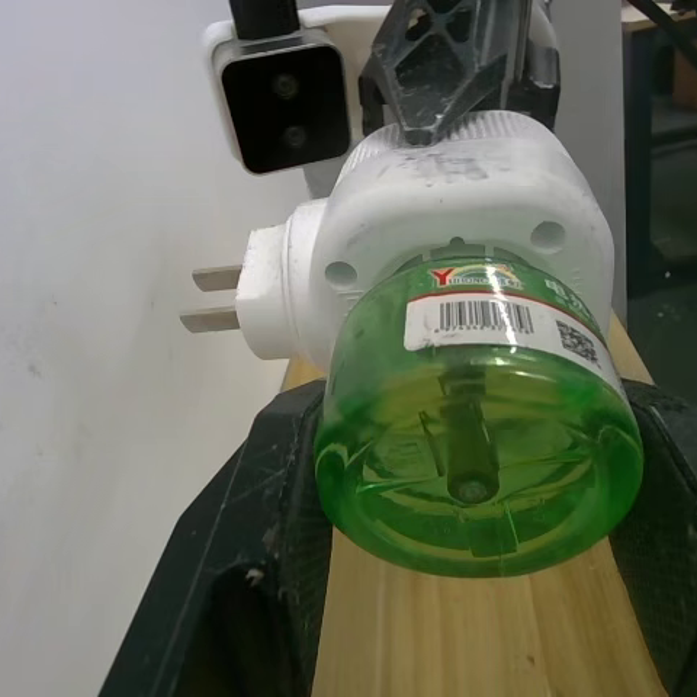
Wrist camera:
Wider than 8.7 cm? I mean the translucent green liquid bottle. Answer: No
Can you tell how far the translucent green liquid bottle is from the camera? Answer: Approximately 7.1 cm
